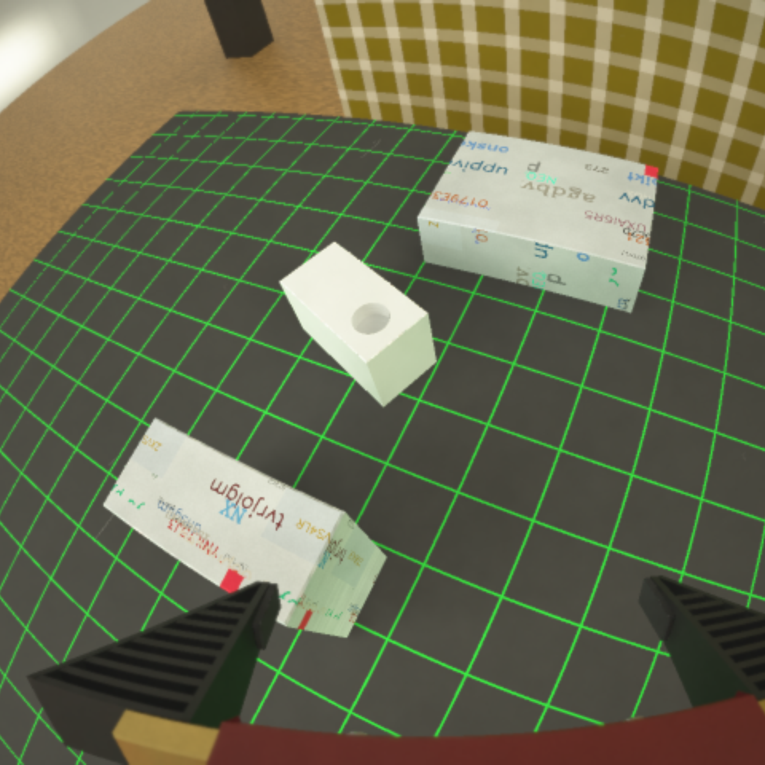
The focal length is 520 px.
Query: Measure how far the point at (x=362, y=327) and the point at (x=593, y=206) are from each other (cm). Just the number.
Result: 14.3
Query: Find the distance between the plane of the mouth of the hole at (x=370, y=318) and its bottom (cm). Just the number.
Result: 0.9
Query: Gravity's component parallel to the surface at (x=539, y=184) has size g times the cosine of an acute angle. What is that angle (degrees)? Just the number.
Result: 90
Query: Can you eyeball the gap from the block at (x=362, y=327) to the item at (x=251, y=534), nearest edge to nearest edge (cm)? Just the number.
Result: 6.7
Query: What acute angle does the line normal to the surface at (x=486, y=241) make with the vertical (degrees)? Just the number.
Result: 90
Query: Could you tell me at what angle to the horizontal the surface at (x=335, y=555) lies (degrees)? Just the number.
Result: 90
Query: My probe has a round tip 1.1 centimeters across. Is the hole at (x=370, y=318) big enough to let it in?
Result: yes
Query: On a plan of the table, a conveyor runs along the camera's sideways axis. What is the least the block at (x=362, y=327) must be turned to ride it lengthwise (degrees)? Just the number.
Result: 50
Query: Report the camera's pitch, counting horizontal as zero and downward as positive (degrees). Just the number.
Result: 58
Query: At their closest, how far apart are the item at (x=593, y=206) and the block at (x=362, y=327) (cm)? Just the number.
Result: 4.4
